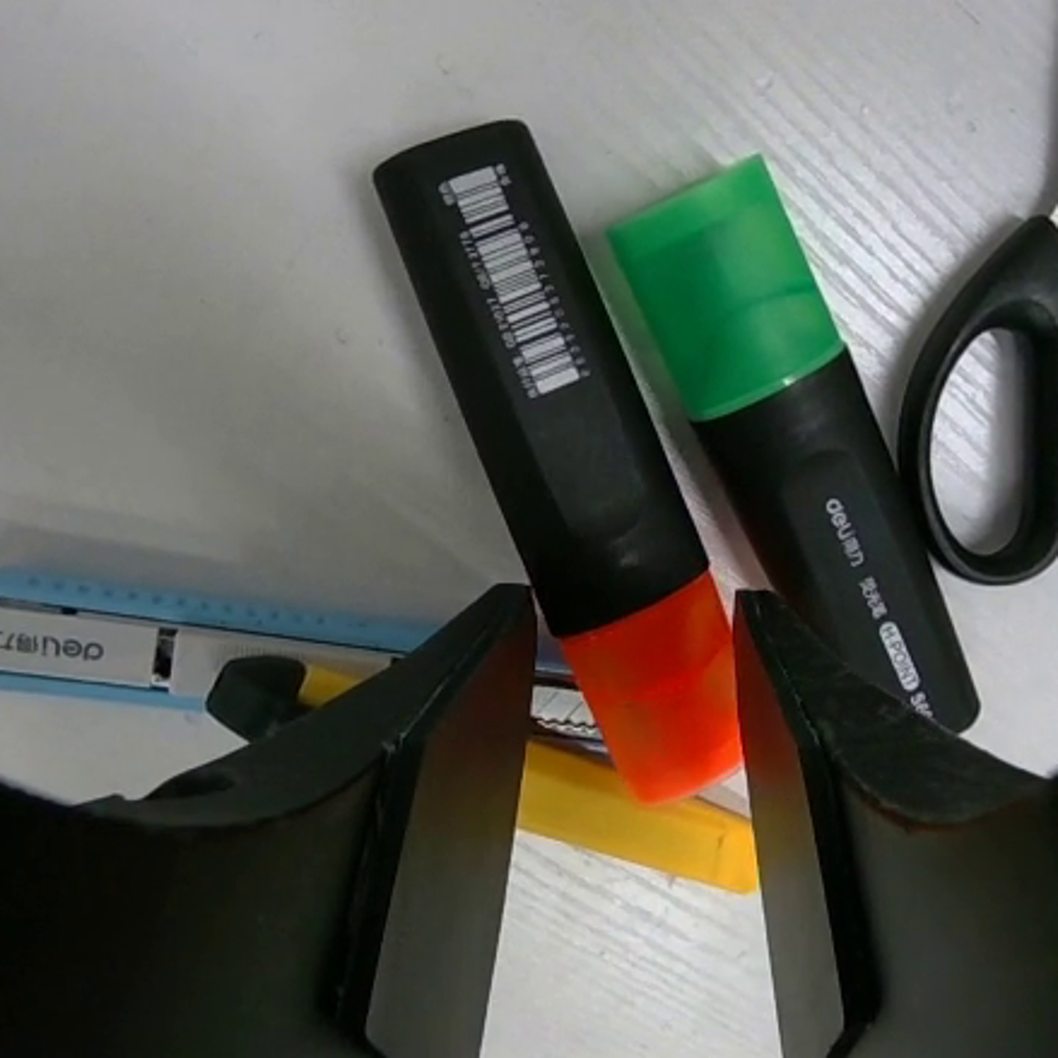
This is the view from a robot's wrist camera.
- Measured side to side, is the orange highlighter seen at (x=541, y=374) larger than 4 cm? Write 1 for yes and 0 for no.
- 0
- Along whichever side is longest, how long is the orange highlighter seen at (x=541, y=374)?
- about 10.4 cm
